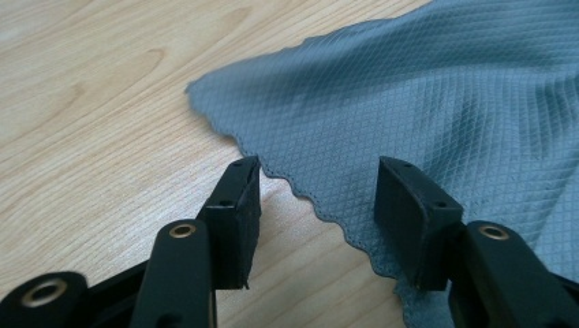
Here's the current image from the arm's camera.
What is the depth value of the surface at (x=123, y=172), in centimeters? 12.2 centimeters from the camera.
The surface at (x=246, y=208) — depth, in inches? The depth is 3.1 inches.
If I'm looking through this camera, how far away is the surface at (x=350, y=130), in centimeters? About 10.6 centimeters from the camera.
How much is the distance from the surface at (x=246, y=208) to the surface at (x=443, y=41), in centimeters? Roughly 10.0 centimeters in a straight line.
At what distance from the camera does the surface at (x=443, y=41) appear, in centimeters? The depth is 11.5 centimeters.
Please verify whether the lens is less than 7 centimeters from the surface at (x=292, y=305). No.
